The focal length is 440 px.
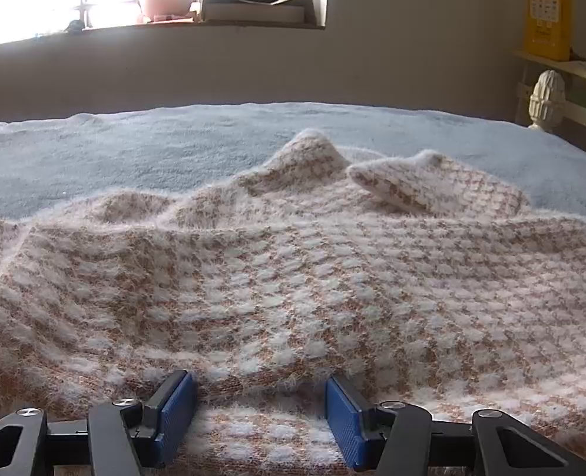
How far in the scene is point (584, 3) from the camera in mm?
1319

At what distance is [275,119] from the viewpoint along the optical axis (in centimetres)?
57.9

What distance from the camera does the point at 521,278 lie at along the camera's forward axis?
0.701 feet

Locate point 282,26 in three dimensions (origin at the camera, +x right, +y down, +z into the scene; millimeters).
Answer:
(-21, -671, 1291)

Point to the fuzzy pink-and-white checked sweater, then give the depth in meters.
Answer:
[258,273], 0.205 meters

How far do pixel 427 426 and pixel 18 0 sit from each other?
2210mm

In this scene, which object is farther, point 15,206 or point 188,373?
point 15,206

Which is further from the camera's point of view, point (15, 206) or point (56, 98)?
point (56, 98)

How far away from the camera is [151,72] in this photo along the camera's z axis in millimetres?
1230

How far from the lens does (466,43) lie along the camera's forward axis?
1379 mm

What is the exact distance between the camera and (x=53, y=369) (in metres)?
0.14

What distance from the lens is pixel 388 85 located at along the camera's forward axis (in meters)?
1.42

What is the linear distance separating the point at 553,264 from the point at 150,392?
0.22 meters

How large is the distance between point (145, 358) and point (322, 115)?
523mm

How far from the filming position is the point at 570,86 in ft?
3.96

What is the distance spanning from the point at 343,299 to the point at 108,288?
0.10 m

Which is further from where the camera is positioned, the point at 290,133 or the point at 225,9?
the point at 225,9

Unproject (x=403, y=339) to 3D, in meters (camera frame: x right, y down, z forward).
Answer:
(0.044, 0.039, 0.166)
